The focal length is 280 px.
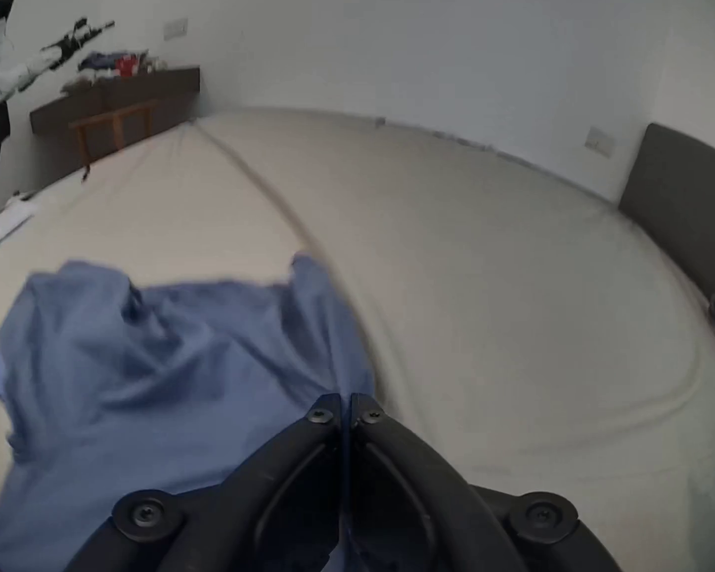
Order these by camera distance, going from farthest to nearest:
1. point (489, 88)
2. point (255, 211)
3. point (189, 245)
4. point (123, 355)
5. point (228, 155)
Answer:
point (489, 88) → point (228, 155) → point (255, 211) → point (189, 245) → point (123, 355)

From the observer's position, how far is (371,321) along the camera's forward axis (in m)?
0.25

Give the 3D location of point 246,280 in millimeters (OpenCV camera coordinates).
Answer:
(-110, -5, 268)

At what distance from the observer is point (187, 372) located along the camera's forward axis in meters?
0.16

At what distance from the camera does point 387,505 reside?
65 millimetres

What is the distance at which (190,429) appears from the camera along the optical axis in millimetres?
142

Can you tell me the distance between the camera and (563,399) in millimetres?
209

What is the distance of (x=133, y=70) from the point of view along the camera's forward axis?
2.323 ft

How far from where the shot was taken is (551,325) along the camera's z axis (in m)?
0.28

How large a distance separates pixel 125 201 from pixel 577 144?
5.338 ft

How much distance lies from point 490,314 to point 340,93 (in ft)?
3.88

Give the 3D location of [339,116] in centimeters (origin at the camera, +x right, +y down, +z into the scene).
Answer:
(-7.0, -72.8, 107.2)

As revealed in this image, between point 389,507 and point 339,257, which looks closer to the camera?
point 389,507

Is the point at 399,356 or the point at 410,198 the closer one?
the point at 399,356

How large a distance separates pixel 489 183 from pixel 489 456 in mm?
670

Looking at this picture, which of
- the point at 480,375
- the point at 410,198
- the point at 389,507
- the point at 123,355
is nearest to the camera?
the point at 389,507

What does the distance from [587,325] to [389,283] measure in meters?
0.28

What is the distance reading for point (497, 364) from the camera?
23.5 centimetres

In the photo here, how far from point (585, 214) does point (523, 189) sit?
24.8cm

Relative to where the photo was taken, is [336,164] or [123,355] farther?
[336,164]

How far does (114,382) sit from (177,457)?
0.236 feet

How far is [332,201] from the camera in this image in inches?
16.70

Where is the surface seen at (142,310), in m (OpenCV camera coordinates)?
(-0.181, 0.023, 0.194)
